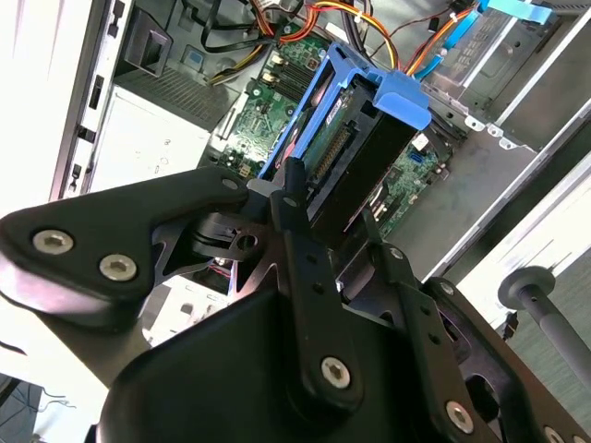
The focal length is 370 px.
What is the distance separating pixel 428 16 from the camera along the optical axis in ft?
1.24

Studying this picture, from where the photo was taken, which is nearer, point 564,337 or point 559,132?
point 559,132

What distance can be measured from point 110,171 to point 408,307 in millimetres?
291

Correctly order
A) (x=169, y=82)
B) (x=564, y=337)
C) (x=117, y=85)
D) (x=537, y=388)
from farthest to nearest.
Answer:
(x=564, y=337) > (x=169, y=82) > (x=117, y=85) > (x=537, y=388)

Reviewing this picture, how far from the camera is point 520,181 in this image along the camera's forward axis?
0.29m

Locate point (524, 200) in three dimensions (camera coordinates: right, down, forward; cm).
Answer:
(18.6, -1.5, 29.3)

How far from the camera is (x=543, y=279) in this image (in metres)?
0.54

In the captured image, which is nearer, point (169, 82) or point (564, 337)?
point (169, 82)

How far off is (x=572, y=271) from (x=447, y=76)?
5.502 feet

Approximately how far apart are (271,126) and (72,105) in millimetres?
212

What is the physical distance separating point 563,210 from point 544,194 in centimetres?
25.5

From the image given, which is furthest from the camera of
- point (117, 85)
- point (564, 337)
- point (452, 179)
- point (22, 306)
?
point (564, 337)

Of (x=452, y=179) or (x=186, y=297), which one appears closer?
(x=452, y=179)

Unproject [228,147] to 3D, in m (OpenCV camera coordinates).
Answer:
(-0.080, -0.087, 0.442)

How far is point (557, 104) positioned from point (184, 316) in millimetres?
552

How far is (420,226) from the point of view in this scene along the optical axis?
1.434 feet

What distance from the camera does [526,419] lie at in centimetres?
8.0

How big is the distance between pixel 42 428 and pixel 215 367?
2.70 meters

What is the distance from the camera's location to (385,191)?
15.35 inches

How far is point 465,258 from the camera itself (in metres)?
0.33

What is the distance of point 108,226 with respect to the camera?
76 mm

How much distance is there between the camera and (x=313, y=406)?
6.1 centimetres

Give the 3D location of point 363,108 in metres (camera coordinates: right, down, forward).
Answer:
(0.024, -0.039, 0.127)
